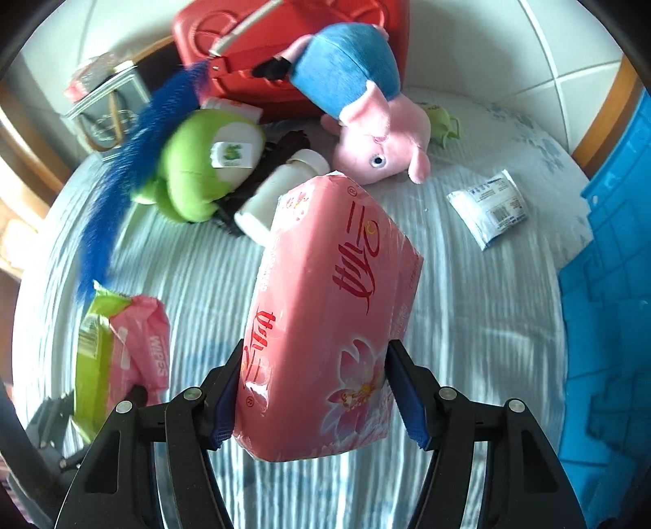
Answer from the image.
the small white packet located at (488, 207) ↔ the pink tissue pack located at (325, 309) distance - 10.1 inches
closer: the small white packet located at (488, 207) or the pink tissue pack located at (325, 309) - the pink tissue pack
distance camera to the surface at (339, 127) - 10.9 inches
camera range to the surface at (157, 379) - 6.2 inches
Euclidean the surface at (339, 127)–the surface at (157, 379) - 13.1 inches
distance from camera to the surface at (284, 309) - 3.3 inches
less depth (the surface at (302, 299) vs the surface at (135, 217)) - the surface at (302, 299)
